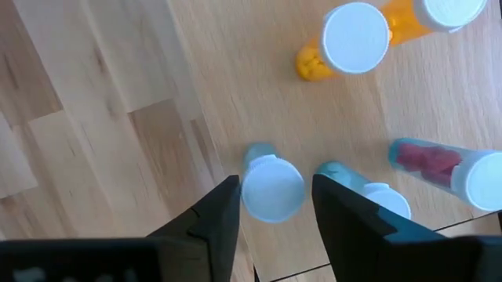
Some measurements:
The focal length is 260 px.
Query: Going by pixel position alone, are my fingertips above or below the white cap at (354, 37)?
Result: below
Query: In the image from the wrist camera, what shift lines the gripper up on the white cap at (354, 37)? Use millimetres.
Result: right 26 mm / up 59 mm
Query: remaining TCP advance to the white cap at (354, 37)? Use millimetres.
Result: 7 mm
